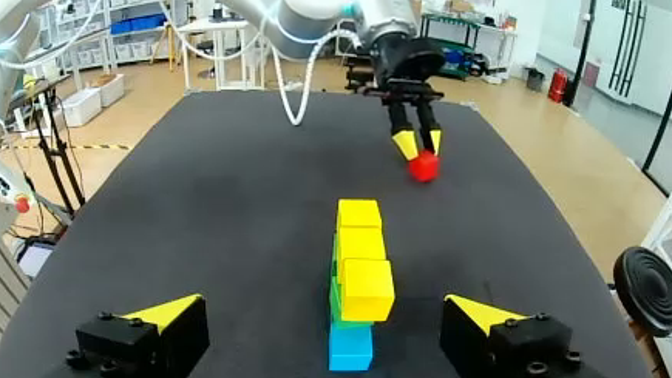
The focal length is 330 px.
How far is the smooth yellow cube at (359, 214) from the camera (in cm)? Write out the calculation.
Physical size ≈ 3.1 cm
Edges: (339, 214), (379, 214)
Size in pixels = 379 - 339 = 40 px
Depth = focal length × physical size / size in pixels = 330 × 3.1 / 40 = 25.6 cm
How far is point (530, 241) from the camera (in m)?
0.36
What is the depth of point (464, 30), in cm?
384.0
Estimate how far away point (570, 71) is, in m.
3.50
